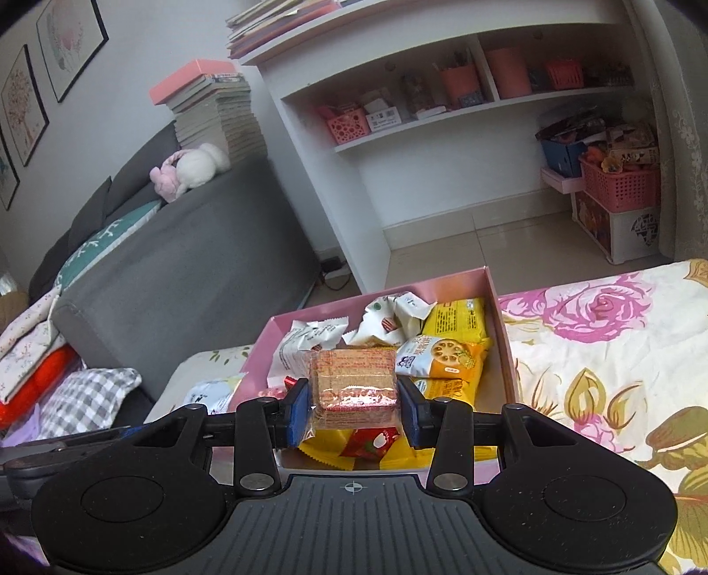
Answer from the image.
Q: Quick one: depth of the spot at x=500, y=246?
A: Around 97.5 cm
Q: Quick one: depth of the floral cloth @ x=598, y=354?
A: Around 21.4 cm
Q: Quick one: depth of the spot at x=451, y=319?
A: Around 27.4 cm
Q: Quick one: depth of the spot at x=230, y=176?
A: Around 79.5 cm
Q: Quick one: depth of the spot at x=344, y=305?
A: Around 35.0 cm
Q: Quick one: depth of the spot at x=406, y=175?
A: Around 104.5 cm
